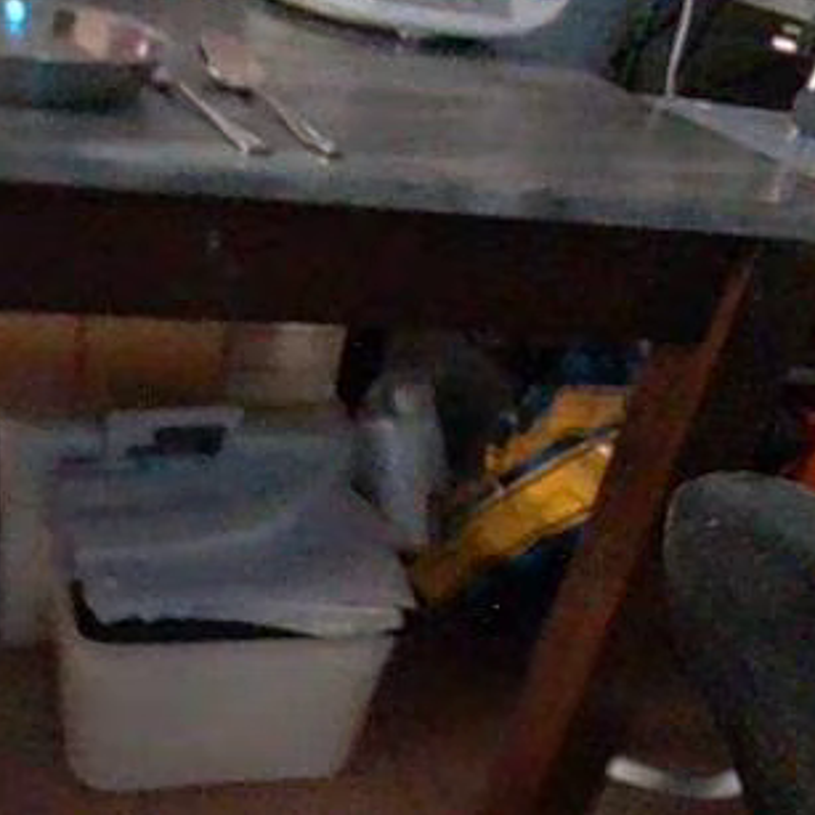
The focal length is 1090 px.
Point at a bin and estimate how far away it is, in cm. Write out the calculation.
Location: (219, 654)
Endpoints: (60, 696), (362, 724)
Span in the image = sqrt((362 - 60)^2 + (724 - 696)^2) = 303 px
Real span ≈ 30.8 cm
Distance from the camera = focal length * real span / span in the image = 1090 * 30.8 / 303 = 110.8 cm
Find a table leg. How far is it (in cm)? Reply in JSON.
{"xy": [606, 614], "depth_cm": 78.6}
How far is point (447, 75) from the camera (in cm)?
80.5
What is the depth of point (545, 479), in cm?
107.2
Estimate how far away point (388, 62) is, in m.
0.813
